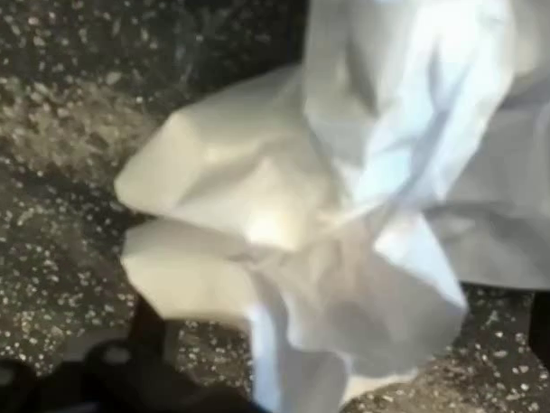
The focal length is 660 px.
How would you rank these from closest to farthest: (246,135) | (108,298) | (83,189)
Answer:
(246,135) < (83,189) < (108,298)

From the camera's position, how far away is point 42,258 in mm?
188

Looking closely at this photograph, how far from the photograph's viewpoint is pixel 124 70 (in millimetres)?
149

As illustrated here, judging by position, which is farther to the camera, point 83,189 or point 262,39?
point 83,189

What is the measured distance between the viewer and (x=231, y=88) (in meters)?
0.142

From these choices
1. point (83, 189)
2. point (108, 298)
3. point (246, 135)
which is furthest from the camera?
point (108, 298)

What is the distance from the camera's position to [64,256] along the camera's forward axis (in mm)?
186

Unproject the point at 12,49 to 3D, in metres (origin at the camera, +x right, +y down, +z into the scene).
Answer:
(-0.061, -0.037, 0.151)

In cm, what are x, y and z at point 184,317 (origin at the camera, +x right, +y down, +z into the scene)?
(-2.0, 2.5, 14.7)

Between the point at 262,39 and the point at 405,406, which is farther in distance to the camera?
the point at 405,406

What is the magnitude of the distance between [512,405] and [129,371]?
0.126 meters

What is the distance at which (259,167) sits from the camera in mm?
130

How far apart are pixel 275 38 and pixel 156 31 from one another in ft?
0.086

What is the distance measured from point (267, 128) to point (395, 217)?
3.0 centimetres

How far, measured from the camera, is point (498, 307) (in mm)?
173

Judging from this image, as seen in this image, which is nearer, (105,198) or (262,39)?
(262,39)

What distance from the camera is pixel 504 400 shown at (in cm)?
19.1

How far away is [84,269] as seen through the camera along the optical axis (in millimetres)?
188

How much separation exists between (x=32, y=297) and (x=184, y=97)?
8.9cm

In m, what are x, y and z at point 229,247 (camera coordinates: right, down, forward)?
(-0.010, 0.009, 0.141)

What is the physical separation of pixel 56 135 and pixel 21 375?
0.074 meters

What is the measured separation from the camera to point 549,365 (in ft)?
0.515
